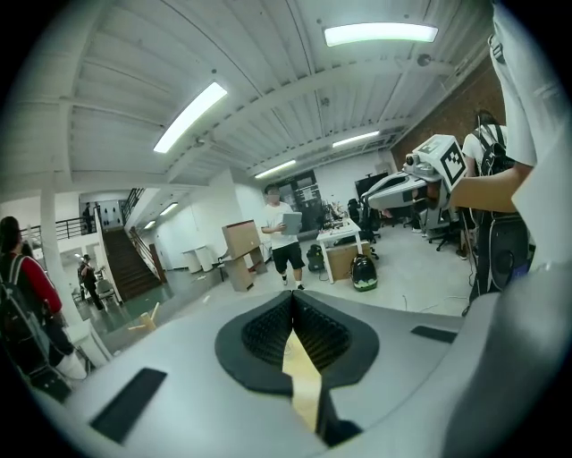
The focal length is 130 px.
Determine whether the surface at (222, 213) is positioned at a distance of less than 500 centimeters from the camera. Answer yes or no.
Yes
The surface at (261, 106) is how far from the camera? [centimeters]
149.6 centimeters, roughly.
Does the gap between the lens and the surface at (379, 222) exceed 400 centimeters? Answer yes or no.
No
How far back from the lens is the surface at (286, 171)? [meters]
Its depth is about 4.722 meters.
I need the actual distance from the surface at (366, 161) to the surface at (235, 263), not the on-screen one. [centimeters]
That's roughly 526.1 centimeters.
